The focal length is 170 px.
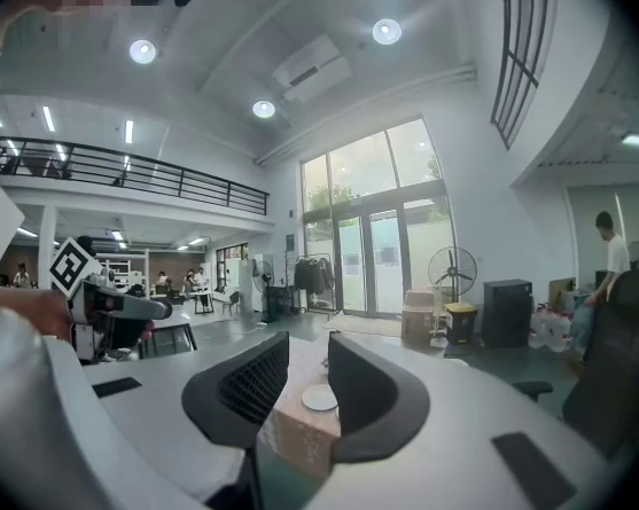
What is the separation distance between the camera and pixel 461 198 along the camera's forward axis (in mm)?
2490

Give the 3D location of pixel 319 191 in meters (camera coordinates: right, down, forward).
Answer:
(0.010, -1.681, 4.405)

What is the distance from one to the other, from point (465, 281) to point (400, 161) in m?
2.729

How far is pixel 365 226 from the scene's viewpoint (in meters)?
3.811

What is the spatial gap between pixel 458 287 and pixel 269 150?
5618 millimetres

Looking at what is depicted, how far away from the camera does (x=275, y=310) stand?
165.32 inches

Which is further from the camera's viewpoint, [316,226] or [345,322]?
[316,226]

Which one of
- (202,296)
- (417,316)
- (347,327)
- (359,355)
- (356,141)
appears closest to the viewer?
(359,355)

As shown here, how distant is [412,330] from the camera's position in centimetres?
246.5

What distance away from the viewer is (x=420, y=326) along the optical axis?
2.393m

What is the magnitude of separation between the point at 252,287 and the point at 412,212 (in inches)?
167.63

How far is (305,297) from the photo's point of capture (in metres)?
4.372

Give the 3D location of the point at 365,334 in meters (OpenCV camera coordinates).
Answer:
(0.822, 1.411, 2.903)

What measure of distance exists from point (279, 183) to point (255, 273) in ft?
8.773

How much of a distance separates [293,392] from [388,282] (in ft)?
10.915

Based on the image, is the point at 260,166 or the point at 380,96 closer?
the point at 380,96

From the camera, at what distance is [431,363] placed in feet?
2.333

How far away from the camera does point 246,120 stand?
3631mm

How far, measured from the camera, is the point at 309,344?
3.562ft

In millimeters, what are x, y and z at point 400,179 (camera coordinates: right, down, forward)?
(1770, -1608, 3337)

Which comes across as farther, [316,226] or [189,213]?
[316,226]

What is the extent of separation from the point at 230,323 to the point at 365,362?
4.295 meters

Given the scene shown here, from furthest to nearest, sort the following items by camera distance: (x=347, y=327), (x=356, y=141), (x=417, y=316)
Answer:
(x=356, y=141)
(x=347, y=327)
(x=417, y=316)
